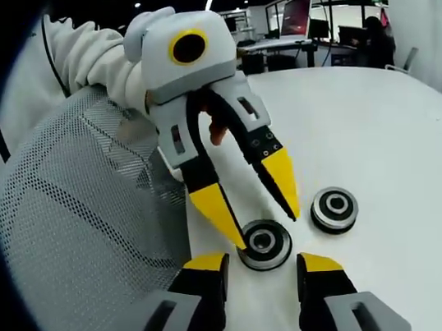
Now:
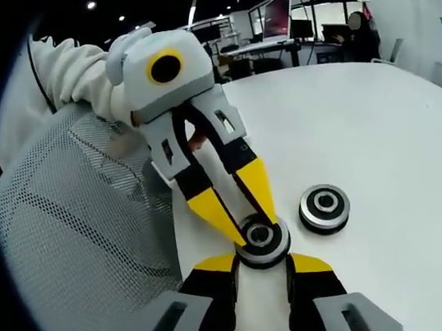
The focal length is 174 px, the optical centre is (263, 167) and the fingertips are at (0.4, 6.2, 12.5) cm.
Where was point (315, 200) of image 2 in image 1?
[327, 202]
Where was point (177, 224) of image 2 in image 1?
[188, 214]
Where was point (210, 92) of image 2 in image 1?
[232, 79]
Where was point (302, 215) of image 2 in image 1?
[314, 215]
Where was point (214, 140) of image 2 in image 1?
[236, 127]
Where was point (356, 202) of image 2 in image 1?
[365, 205]
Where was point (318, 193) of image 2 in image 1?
[330, 195]
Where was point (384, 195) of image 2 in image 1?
[389, 202]
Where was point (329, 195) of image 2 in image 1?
[340, 198]
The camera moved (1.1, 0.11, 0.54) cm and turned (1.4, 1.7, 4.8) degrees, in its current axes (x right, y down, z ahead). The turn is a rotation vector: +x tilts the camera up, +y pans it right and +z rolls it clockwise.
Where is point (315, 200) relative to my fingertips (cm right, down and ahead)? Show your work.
Same point in image 1: (327, 202)
Lens distortion: too large to triangulate
Depth by eye ≈ 13.2 cm
Right of the camera ≈ 4.2 cm
Down from the camera ≈ 2.6 cm
From the fingertips = (right, down, depth) - fingertips = (4.2, 2.6, 13.2) - (0.4, 6.2, 12.5) = (3.8, -3.6, 0.7) cm
Between the fingers? no
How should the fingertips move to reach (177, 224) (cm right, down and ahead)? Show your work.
Same point in image 1: (188, 214)
Lens distortion: too large to triangulate
Depth by eye ≈ 15.6 cm
Right of the camera ≈ -8.8 cm
Down from the camera ≈ 5.8 cm
From the fingertips = (right, down, depth) - fingertips = (-8.8, 5.8, 15.6) - (0.4, 6.2, 12.5) = (-9.2, -0.4, 3.1) cm
Between the fingers? no
